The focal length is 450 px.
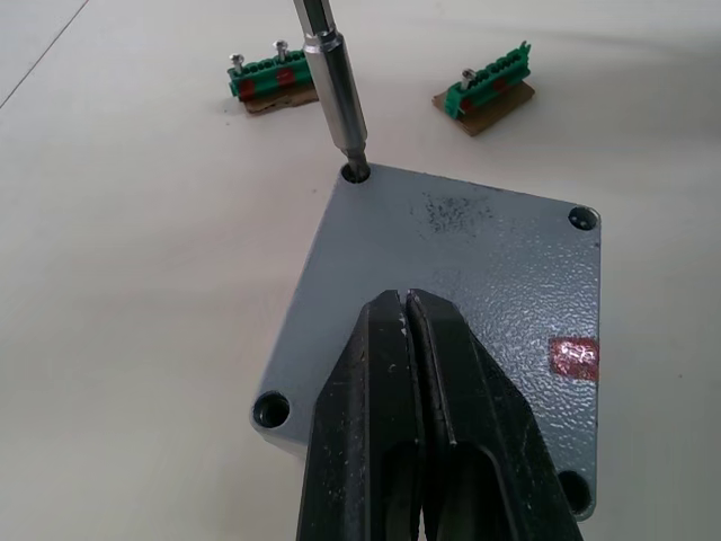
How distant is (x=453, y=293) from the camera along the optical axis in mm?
102

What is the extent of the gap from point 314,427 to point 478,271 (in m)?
0.056

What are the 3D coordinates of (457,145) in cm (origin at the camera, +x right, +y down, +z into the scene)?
(4.2, -5.3, 19.1)

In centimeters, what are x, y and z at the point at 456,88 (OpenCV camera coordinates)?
(4.1, -7.7, 18.7)

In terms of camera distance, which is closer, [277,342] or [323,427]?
[323,427]

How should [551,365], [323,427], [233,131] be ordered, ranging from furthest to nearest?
[233,131], [551,365], [323,427]

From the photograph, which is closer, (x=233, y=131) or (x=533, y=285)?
(x=533, y=285)

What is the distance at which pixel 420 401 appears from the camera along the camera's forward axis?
0.066 metres

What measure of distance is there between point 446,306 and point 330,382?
0.029 meters

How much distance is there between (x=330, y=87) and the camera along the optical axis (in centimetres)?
9.4

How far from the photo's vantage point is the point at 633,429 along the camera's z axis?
0.416ft

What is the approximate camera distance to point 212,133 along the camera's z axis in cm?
19.8

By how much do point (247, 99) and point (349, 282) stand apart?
136 mm

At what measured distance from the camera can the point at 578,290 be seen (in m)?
0.102

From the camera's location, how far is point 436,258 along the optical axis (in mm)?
106

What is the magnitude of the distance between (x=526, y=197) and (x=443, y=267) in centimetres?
3.1

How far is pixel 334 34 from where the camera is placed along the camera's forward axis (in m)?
0.086
